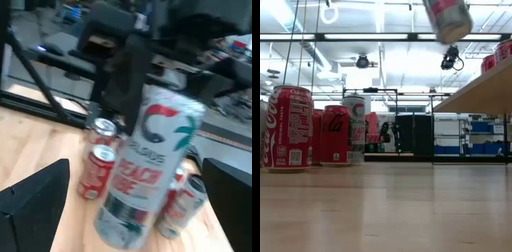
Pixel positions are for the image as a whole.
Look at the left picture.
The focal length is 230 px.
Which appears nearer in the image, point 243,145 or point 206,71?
point 206,71

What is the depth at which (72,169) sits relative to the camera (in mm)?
588

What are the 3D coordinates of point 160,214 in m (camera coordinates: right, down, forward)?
(0.077, 0.202, 0.519)

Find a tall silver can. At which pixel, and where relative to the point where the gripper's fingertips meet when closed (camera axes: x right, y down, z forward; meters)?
(143, 168), offset (0.009, 0.018, 0.091)

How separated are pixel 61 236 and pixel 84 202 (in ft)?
0.325

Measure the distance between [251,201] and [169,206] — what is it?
0.448 metres

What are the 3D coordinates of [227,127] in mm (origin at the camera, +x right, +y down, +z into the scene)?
(1787, 32, 4062)

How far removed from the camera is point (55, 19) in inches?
170.44

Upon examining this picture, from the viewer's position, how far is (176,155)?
7.78 inches

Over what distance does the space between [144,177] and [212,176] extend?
0.359 feet

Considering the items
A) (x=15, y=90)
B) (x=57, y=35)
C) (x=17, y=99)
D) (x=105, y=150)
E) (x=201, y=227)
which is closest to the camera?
(x=105, y=150)

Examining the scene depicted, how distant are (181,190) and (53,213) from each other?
42.4 cm

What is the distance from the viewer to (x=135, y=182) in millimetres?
205

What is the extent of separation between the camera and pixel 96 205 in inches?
20.42

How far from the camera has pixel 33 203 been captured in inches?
2.70

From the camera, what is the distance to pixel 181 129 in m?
0.192

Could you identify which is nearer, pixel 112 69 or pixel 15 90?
pixel 112 69

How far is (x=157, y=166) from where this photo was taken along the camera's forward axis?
0.651 ft
